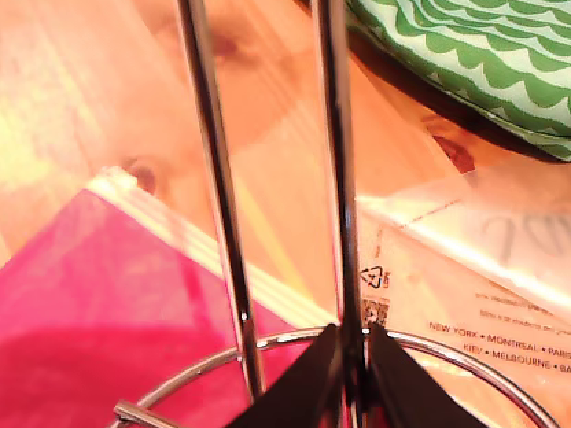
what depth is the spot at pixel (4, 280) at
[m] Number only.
0.244

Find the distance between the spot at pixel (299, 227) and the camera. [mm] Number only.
266

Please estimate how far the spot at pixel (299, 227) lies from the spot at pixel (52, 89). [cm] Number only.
12.6

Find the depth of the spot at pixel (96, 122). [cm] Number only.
28.1

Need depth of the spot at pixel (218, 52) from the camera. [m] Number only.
0.306

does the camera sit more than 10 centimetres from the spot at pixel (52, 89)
Yes

